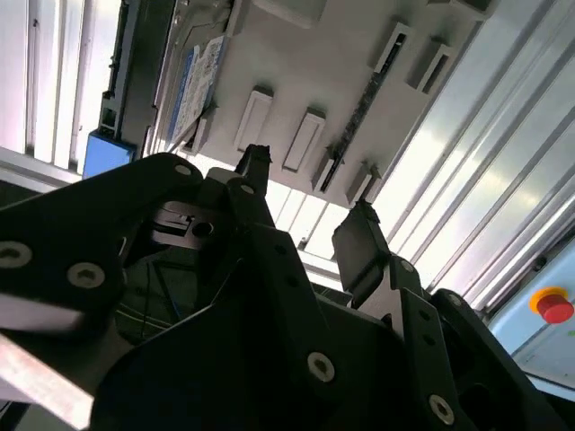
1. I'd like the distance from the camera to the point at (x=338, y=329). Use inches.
3.3 in
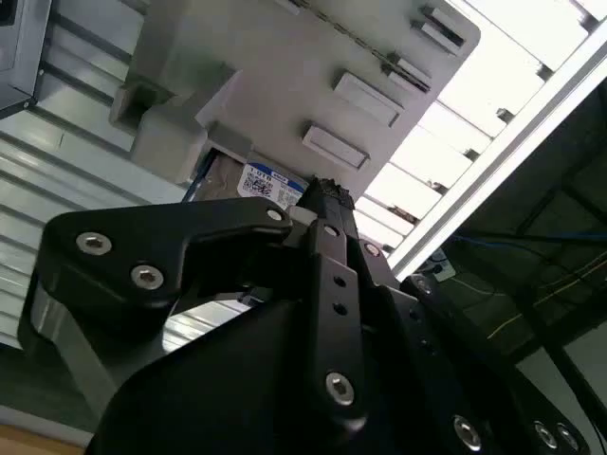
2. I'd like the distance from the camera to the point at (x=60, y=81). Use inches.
11.9 in
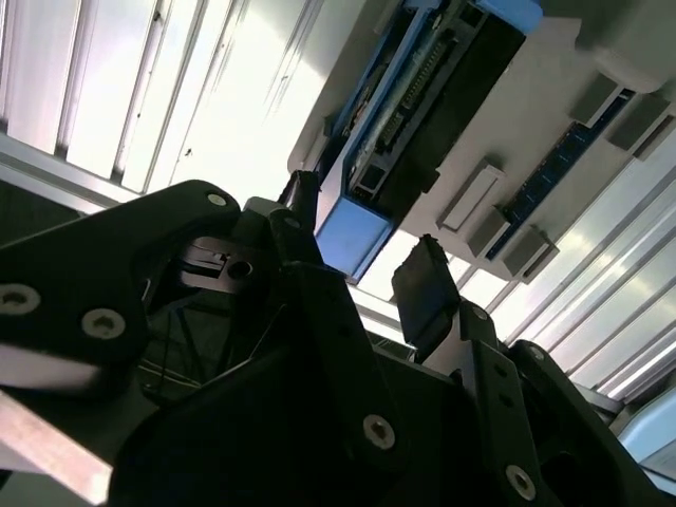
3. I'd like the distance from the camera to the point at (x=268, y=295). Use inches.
4.1 in
